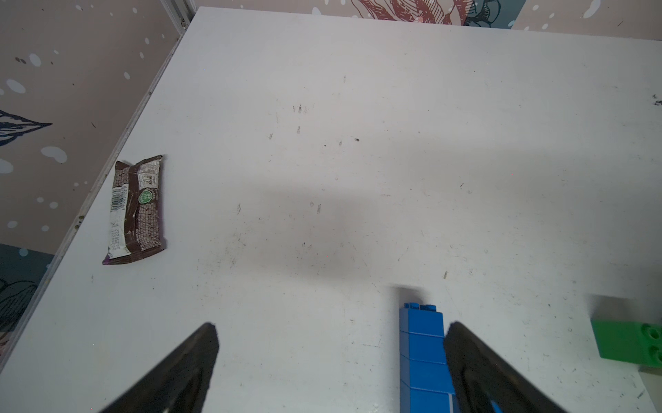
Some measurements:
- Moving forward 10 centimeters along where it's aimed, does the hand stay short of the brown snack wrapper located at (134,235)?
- Yes
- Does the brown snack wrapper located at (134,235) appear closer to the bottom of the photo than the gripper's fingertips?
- No
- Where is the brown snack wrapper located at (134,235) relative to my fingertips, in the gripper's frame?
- Left 21.6 centimeters, down 6.0 centimeters and forward 15.2 centimeters
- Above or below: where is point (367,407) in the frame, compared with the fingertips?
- Below
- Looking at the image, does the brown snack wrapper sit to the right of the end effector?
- No
